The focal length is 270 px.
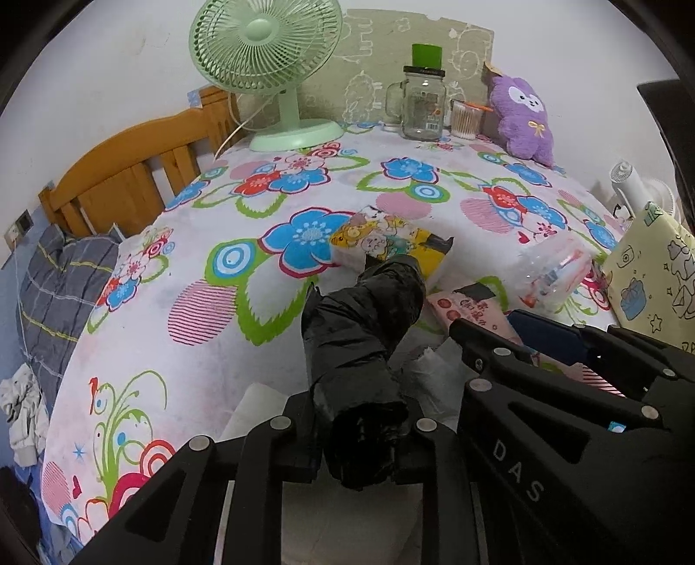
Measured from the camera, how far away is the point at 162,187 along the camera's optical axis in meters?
0.557

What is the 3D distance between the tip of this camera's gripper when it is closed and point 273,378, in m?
0.041

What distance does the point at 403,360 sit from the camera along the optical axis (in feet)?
0.456

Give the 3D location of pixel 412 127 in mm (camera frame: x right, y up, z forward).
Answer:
(106, 301, 378)

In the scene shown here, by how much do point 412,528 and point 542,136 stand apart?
604 mm

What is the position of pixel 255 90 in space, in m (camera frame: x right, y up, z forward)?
(-0.137, 0.308, 0.276)

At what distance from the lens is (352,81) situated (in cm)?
41.4

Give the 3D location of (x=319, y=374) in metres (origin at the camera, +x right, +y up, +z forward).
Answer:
(-0.009, -0.021, 0.077)

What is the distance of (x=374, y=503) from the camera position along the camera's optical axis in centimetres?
9.3

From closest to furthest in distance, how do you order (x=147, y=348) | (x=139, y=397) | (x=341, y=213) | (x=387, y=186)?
(x=139, y=397)
(x=147, y=348)
(x=341, y=213)
(x=387, y=186)

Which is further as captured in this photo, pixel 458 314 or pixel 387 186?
pixel 387 186

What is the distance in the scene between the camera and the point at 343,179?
0.281m

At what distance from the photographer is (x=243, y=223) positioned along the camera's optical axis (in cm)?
23.1

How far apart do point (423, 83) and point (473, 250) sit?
339mm

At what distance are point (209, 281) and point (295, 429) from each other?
0.152m

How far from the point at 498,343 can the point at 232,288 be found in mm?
167

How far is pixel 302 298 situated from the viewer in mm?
169

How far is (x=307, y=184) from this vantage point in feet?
0.909

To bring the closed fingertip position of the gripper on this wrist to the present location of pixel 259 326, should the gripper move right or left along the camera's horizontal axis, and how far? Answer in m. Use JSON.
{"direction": "left", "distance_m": 0.055}

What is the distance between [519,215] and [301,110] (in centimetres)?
49.0

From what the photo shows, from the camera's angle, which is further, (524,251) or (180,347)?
(524,251)

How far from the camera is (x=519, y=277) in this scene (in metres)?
0.176

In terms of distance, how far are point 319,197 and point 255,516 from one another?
26.2cm

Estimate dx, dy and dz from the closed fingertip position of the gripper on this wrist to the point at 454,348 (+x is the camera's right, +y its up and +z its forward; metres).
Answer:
(0.054, 0.012, -0.001)

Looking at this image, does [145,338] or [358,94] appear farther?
[358,94]

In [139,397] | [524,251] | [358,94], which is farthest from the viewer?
[358,94]

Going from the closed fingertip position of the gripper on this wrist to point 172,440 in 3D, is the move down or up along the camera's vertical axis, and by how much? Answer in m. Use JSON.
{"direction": "down", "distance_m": 0.040}
